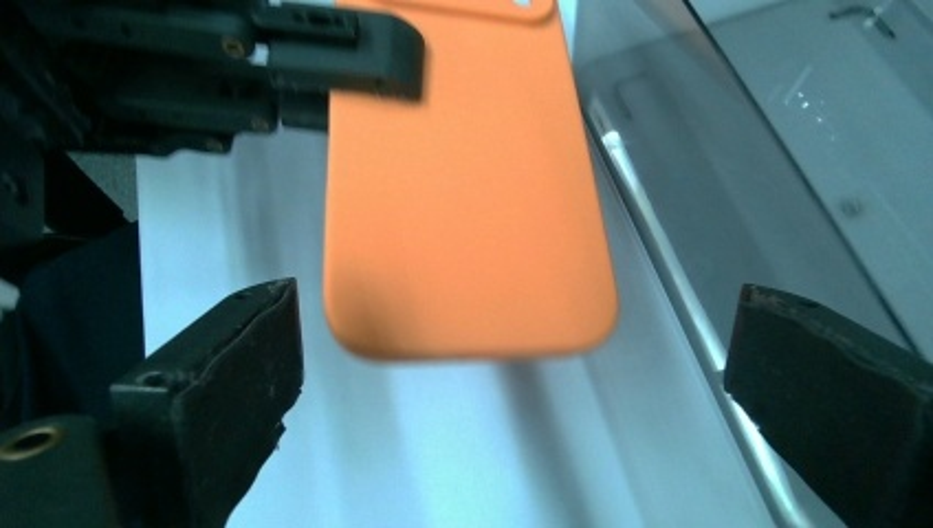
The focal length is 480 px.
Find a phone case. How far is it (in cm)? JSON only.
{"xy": [463, 199], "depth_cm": 12.1}
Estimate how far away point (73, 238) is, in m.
0.40
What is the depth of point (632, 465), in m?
0.17
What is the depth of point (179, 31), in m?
0.11
